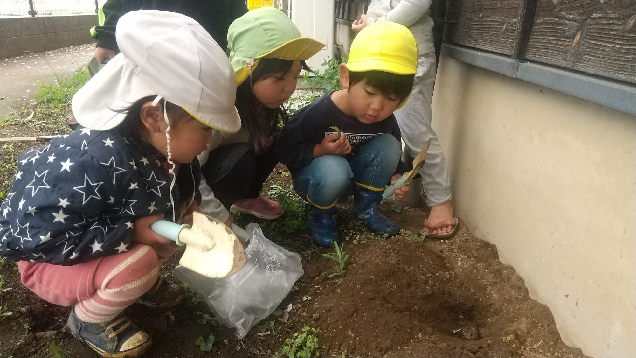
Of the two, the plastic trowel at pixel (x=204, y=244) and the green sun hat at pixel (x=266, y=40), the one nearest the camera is the plastic trowel.
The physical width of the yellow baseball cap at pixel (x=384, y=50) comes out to six inches.
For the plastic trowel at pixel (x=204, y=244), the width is four inches.
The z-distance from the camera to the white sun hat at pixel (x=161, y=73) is thirty-four inches.
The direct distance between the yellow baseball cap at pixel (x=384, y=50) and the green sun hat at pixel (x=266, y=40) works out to eleven inches.
